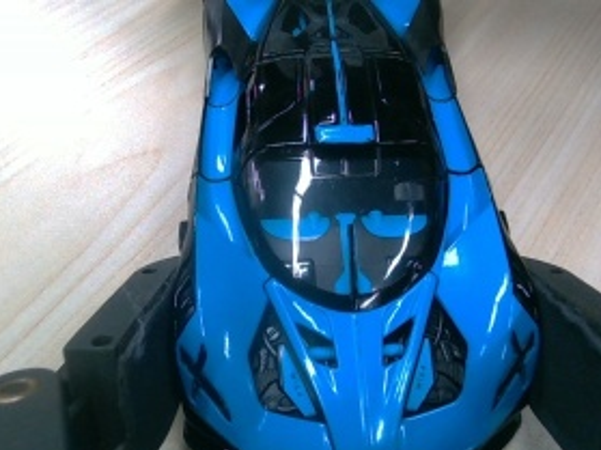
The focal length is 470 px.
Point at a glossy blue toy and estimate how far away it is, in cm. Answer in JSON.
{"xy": [356, 330], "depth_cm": 7.5}
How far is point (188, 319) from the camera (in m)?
0.075
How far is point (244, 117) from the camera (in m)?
0.095
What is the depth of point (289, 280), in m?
0.079
